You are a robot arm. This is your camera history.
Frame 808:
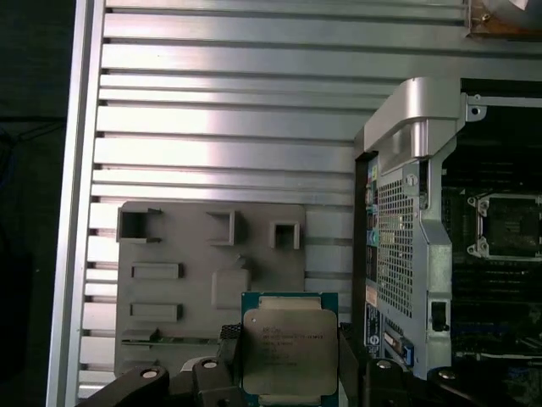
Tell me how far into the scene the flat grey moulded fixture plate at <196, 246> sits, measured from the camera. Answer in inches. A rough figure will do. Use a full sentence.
The scene depth at the flat grey moulded fixture plate at <196, 246> is 16 inches.
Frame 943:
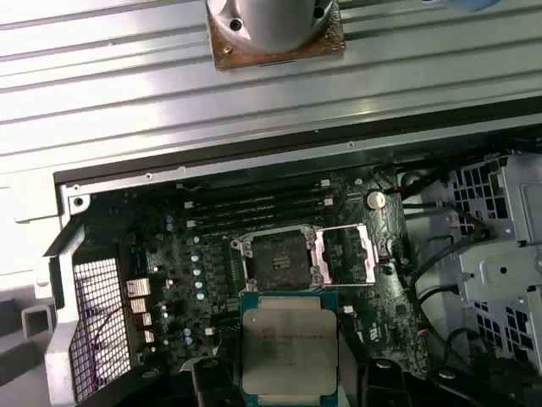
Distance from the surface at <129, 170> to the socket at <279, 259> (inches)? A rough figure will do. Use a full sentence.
The 3D distance between the socket at <279, 259> and the surface at <129, 170> comes to 8 inches.
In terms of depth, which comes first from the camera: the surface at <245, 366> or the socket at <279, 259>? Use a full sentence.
Of the surface at <245, 366> and the socket at <279, 259>, the shallower in depth is the surface at <245, 366>.
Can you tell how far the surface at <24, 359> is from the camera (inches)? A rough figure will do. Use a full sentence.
Seen from the camera, the surface at <24, 359> lies at a depth of 14 inches.
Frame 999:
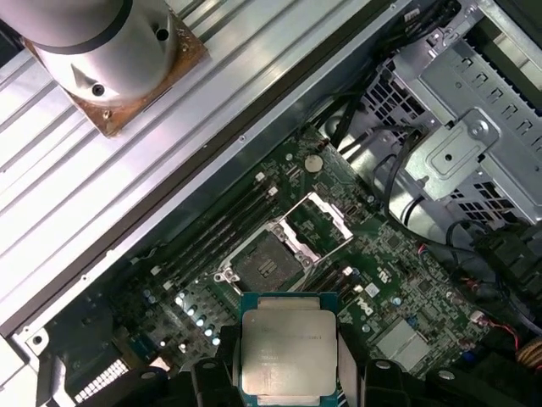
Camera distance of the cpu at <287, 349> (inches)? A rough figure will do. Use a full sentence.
The photo places the cpu at <287, 349> at a depth of 6 inches.
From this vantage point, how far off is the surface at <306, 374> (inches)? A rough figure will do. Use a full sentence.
From the lens, the surface at <306, 374> is about 6 inches away.
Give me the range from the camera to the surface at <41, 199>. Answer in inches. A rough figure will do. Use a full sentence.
In camera coordinates, the surface at <41, 199> has a depth of 15 inches.
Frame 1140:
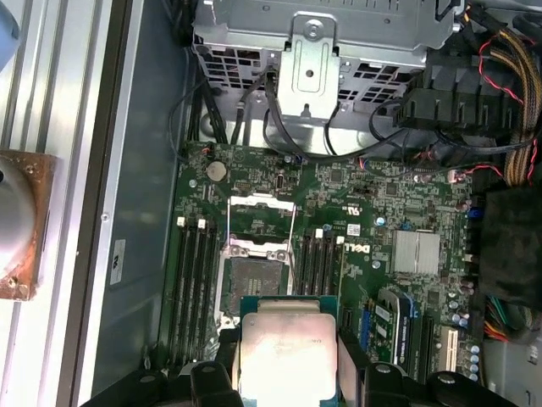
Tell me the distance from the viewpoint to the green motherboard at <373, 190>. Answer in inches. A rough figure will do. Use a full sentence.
The distance from the camera to the green motherboard at <373, 190> is 14 inches.
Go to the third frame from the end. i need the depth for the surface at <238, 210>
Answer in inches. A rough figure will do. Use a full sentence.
As far as I can tell, the surface at <238, 210> is 15 inches from the camera.
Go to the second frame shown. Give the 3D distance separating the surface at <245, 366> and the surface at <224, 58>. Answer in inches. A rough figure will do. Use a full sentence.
Between the surface at <245, 366> and the surface at <224, 58>, the distance is 14 inches.
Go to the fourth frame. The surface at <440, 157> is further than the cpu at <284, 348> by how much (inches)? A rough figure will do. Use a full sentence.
Behind the cpu at <284, 348>, at a greater camera distance, sits the surface at <440, 157>, by 8 inches.
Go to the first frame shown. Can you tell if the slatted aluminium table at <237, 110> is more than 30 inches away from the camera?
No
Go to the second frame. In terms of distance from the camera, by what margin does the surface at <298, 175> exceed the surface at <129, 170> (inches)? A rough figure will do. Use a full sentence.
Relative to the camera, the surface at <298, 175> is deeper than the surface at <129, 170> by 6 inches.
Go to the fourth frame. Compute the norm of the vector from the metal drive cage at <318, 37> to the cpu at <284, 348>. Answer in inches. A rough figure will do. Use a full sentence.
The direct distance between the metal drive cage at <318, 37> and the cpu at <284, 348> works out to 9 inches.
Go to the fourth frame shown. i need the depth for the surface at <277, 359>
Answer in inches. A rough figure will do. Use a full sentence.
Seen from the camera, the surface at <277, 359> lies at a depth of 6 inches.
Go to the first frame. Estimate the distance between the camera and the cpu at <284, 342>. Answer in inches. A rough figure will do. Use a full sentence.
Looking through the camera, the cpu at <284, 342> is about 6 inches away.
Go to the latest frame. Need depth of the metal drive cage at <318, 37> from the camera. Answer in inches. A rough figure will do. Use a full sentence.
The photo places the metal drive cage at <318, 37> at a depth of 11 inches.
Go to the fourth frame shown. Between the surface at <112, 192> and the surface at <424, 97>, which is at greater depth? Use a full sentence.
Ranking the surface at <112, 192> and the surface at <424, 97> by depth, the farther comes out as the surface at <424, 97>.
